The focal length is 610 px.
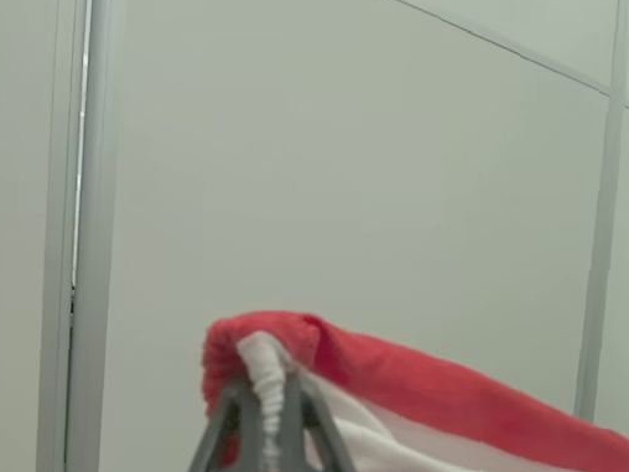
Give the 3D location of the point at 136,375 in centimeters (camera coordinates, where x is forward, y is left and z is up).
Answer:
(70.0, 21.2, -16.5)

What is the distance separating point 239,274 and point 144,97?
0.239 m

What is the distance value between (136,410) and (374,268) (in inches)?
16.77

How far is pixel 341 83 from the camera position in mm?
916

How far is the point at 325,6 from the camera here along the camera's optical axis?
90.2 centimetres

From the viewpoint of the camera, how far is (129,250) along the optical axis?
70.3 cm

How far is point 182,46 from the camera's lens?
2.493 feet

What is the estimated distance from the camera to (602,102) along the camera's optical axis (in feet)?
4.046

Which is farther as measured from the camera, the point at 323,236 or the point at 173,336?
the point at 323,236

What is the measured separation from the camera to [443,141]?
105.9 centimetres

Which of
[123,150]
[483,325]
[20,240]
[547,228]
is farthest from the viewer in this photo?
[547,228]

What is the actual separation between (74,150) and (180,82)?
157mm

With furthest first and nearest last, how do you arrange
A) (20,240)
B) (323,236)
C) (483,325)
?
(483,325) → (323,236) → (20,240)

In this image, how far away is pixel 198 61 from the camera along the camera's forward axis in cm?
77.2

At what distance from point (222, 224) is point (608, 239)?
78.2 centimetres

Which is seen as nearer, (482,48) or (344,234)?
(344,234)

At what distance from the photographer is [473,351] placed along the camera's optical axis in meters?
1.086

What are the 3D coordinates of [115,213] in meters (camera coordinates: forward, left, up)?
(0.696, 0.226, 0.025)

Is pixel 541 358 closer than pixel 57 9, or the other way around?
pixel 57 9

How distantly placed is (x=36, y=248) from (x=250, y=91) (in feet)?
1.114

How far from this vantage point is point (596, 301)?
1.180 meters

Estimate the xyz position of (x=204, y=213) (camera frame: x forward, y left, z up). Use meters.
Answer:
(0.769, 0.137, 0.027)

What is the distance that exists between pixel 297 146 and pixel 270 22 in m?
0.158
